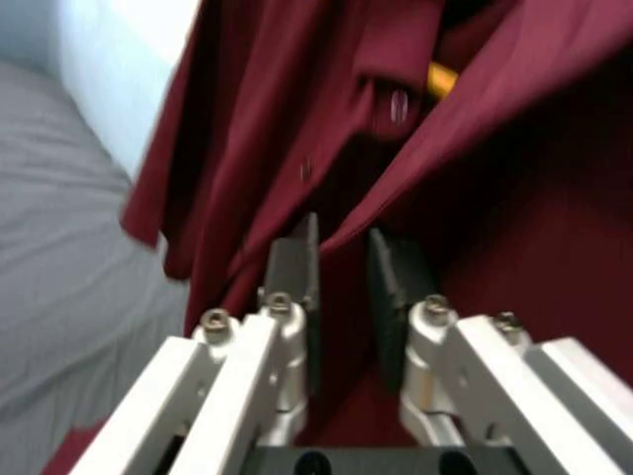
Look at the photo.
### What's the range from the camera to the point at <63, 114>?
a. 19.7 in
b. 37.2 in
b

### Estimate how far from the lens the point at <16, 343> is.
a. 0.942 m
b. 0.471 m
b

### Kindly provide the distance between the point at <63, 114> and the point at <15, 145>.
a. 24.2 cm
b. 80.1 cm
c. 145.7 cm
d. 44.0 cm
a

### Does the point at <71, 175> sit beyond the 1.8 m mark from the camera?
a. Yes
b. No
b

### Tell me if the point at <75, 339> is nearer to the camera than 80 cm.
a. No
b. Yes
b

